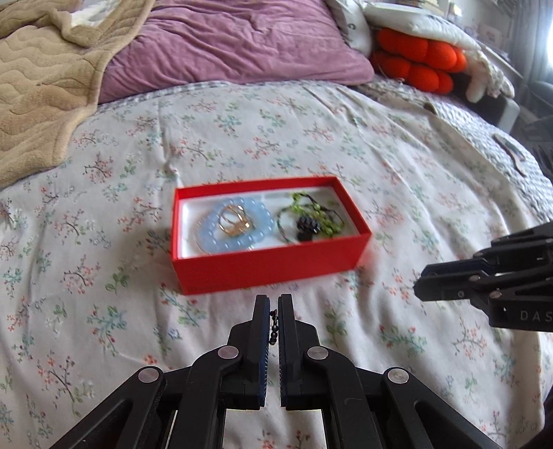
Give me the range from the camera to the point at x=151, y=379.
(a) 0.015 m (b) 0.061 m (c) 0.030 m
(b) 0.061 m
How far does the point at x=314, y=319 lie from the point of view of this shot?
(a) 0.226 m (b) 0.048 m (c) 0.104 m
(a) 0.226 m
What is the distance between the camera and the point at x=433, y=157?
(a) 0.439 m (b) 0.882 m
(a) 0.439 m
Figure out whether the point at x=273, y=63 or the point at x=390, y=236 is nearer the camera.
(a) the point at x=273, y=63 (b) the point at x=390, y=236
(b) the point at x=390, y=236
Tell me the distance from the viewpoint to the point at x=140, y=95.
(a) 0.951 m (b) 0.478 m
(b) 0.478 m
The point at x=204, y=194 is less than 0.57 m from camera, true?
(a) No (b) Yes
(b) Yes
Quick check: how far is the point at x=140, y=95 from the point at x=433, y=157?
(a) 0.678 m (b) 1.421 m (c) 6.253 m (d) 2.981 m
(a) 0.678 m
Measure the straight-line distance from the point at x=390, y=236 to the point at x=151, y=379.
(a) 0.095 m (b) 0.168 m (c) 0.296 m
(c) 0.296 m
